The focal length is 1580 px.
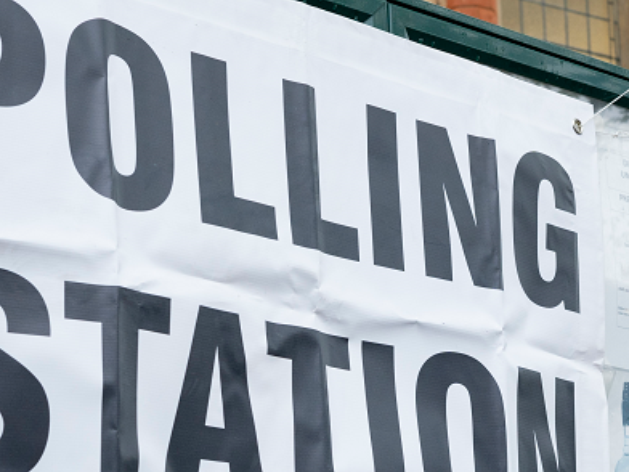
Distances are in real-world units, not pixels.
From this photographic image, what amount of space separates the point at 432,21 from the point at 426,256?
22.1 inches

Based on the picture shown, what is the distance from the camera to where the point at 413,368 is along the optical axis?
10.2ft

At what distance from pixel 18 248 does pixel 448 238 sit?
0.97 meters

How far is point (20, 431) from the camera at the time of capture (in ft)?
8.45

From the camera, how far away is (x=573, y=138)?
3626mm

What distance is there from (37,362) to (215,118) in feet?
1.97

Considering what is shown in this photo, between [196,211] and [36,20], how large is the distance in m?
0.43

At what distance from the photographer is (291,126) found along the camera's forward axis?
3.06 m

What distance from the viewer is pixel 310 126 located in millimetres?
3095

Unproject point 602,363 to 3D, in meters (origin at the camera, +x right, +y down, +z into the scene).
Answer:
(0.65, 0.29, 3.53)

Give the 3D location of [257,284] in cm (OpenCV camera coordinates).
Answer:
(-10, 9, 293)

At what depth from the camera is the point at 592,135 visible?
3672 mm

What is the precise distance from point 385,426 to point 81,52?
90 cm

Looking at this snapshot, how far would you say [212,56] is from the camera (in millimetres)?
2994

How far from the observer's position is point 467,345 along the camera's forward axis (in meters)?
3.21

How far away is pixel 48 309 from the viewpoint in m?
2.66

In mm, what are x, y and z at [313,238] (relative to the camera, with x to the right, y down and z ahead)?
(0, 5, 3024)
